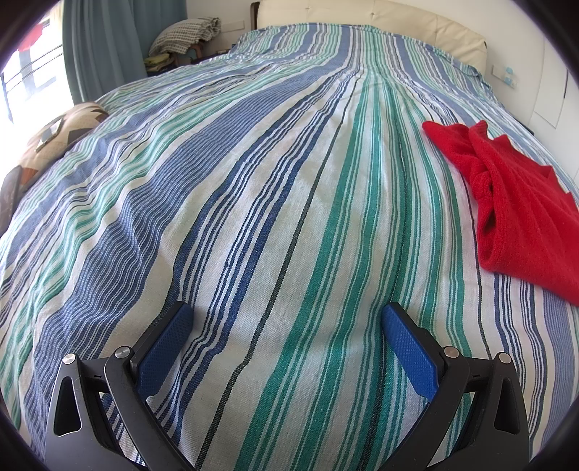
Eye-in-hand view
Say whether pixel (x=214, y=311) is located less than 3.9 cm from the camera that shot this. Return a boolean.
False
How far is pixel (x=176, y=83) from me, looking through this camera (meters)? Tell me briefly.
Along the camera's viewing axis, pixel (x=176, y=83) is 0.438 m out.
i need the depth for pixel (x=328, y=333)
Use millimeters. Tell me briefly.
Along the camera's viewing axis, pixel (x=328, y=333) is 80 mm out.
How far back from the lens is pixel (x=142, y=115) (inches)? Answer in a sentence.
From where the picture was taken, pixel (x=142, y=115) is about 10.3 in away.
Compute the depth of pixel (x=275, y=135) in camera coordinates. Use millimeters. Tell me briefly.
Pixel (x=275, y=135) lies at roughly 174 mm from the camera.
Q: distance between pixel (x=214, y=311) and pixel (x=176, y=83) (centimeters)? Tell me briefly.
The estimated distance from pixel (x=176, y=83) to pixel (x=214, y=311) is 63.6 cm.
